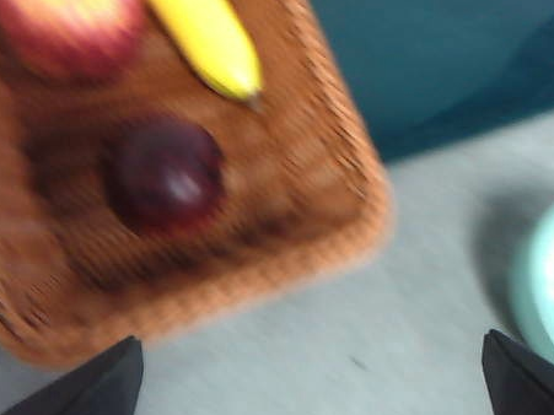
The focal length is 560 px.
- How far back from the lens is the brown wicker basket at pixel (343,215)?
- 0.296 metres
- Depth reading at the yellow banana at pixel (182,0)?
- 0.308 metres
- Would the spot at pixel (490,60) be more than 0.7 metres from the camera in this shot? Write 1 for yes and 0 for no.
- 0
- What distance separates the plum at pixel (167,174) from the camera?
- 0.260 metres
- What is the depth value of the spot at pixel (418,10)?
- 0.405 metres
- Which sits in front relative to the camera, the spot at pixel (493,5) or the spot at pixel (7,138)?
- the spot at pixel (7,138)
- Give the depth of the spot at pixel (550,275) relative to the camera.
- 0.369 metres
